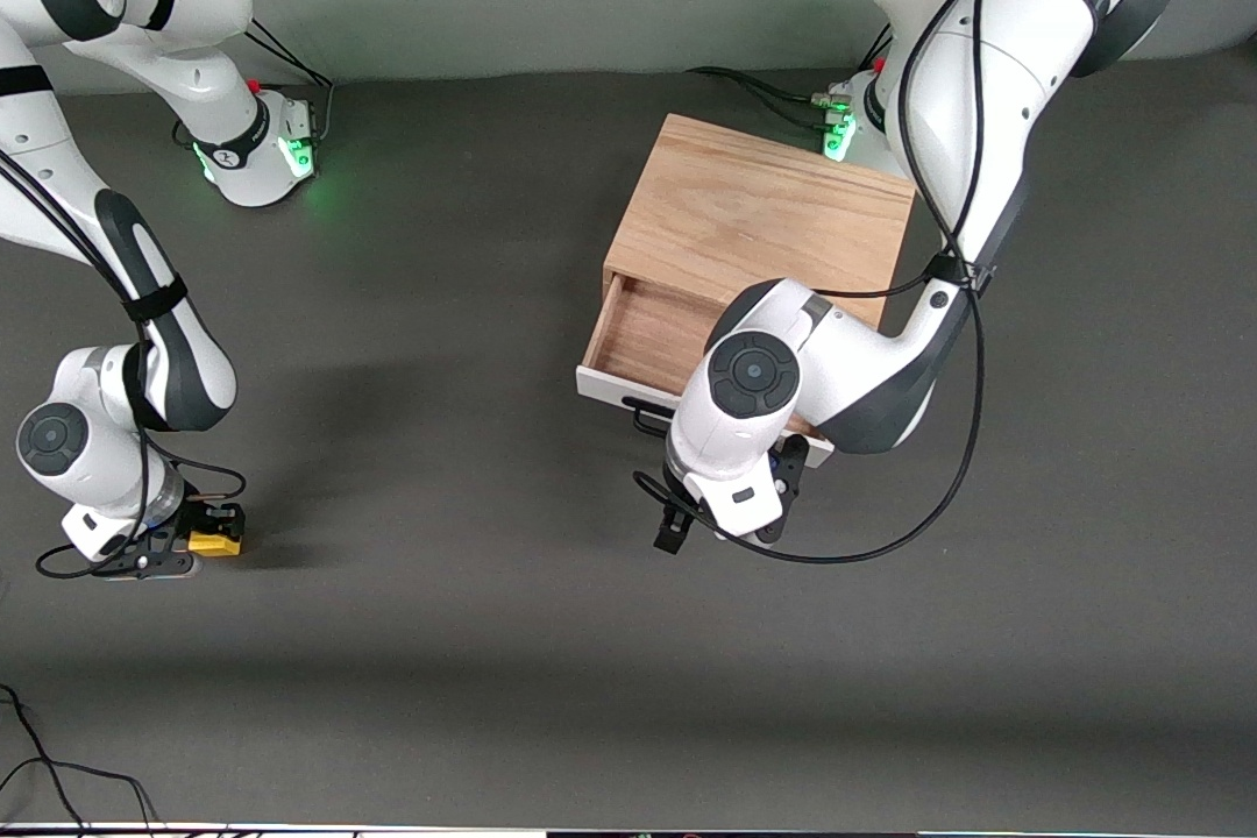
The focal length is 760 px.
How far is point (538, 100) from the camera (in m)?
1.308
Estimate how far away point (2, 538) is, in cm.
108.7
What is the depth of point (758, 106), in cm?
129.1
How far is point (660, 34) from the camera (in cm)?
126.9
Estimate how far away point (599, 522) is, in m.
1.061
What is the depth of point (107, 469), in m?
0.745
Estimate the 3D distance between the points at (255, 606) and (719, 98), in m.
1.099
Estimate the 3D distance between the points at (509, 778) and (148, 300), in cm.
69.2
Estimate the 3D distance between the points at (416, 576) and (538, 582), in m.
0.169
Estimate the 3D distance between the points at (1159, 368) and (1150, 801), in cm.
58.7
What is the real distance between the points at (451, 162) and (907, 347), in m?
0.885
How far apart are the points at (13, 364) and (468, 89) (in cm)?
86.7
